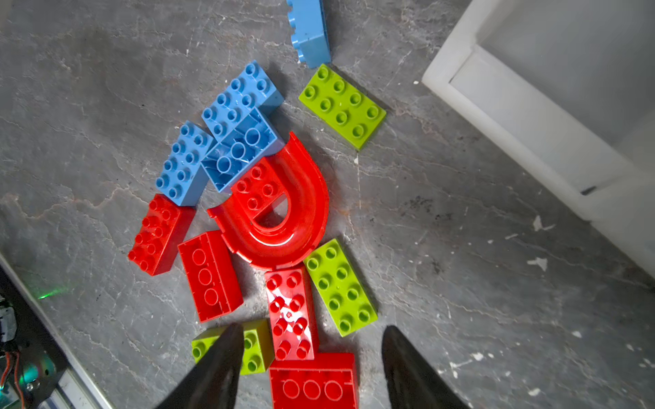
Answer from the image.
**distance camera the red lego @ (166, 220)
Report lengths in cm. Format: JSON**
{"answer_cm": 19.9}

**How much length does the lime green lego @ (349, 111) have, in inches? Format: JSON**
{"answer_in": 2.5}

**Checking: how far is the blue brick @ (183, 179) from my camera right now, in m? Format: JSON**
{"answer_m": 0.195}

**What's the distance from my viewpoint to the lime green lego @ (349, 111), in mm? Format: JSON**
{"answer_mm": 174}

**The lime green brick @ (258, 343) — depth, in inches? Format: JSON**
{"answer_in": 7.3}

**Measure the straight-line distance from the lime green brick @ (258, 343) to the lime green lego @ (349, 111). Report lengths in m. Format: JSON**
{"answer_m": 0.185}

